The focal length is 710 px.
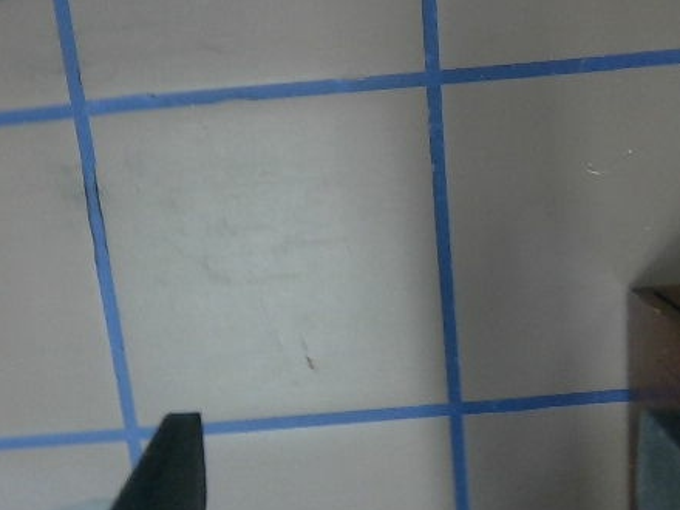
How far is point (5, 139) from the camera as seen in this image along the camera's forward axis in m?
0.498

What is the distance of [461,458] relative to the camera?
0.527 m

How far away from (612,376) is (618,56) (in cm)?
22.4

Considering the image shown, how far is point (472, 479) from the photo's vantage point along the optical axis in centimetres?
52.9

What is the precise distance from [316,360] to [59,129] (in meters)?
0.240

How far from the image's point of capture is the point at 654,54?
1.523ft

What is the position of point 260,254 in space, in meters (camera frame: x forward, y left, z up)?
(0.505, 0.056, 0.001)

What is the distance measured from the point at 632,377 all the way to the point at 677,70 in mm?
214

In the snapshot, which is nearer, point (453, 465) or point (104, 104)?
point (104, 104)

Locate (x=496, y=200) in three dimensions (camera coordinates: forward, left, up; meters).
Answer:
(0.489, -0.108, 0.038)

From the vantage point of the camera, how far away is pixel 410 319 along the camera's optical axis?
50.9cm

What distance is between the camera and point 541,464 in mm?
524

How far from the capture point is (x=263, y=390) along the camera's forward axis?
52.5 centimetres

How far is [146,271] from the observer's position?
0.511 m

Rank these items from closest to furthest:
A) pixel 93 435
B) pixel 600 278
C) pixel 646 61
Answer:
pixel 646 61
pixel 600 278
pixel 93 435

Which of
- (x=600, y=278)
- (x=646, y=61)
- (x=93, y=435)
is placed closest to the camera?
(x=646, y=61)

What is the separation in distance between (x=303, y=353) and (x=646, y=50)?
31.4 centimetres

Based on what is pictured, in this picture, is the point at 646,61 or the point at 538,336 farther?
the point at 538,336

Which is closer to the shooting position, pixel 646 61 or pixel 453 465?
pixel 646 61

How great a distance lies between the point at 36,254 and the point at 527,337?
1.156ft

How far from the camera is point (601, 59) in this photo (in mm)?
467

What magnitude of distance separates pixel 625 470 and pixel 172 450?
1.549 feet

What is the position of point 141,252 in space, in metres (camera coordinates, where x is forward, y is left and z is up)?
(0.509, 0.140, 0.002)
